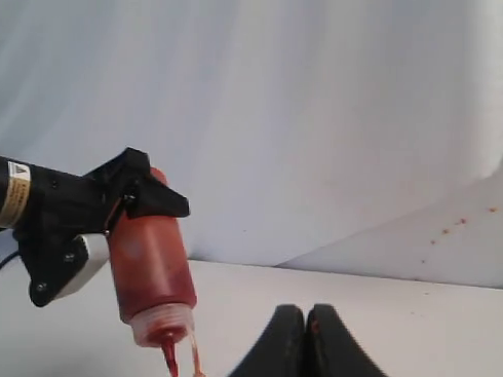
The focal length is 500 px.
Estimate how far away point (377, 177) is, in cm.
66.7
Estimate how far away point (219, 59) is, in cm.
69.7
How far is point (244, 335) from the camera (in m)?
0.654
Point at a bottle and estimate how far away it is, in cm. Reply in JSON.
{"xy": [152, 278], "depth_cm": 45.2}
